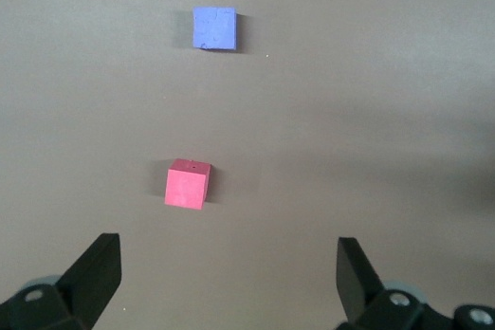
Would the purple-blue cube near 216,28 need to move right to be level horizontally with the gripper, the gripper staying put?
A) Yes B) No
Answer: A)
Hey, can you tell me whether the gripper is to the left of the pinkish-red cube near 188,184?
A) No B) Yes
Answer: A)
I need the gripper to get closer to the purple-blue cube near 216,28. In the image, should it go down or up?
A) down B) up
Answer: B)
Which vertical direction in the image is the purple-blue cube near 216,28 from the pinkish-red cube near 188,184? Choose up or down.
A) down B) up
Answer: B)
